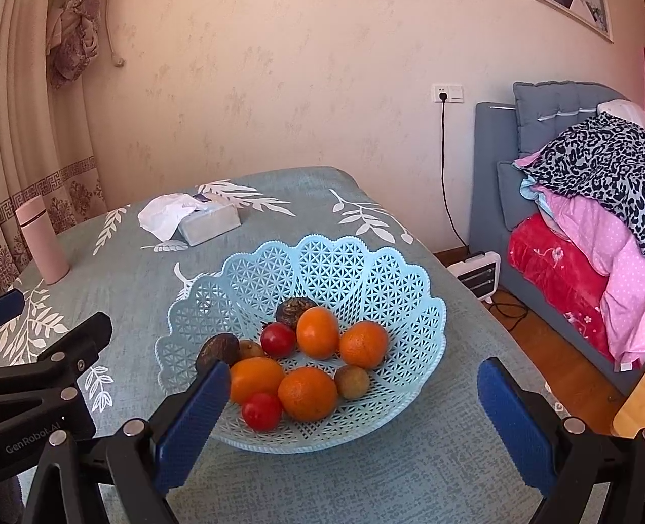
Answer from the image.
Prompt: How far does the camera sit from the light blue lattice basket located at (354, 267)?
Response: 29.5 centimeters.

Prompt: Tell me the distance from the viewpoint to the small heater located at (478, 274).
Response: 126.5 centimeters.

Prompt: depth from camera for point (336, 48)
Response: 103.5 centimeters.

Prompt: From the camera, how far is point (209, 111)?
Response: 104.1 centimeters.

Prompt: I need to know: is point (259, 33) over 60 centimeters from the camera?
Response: Yes.

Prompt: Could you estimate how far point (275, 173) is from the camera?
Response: 64.1 centimeters.

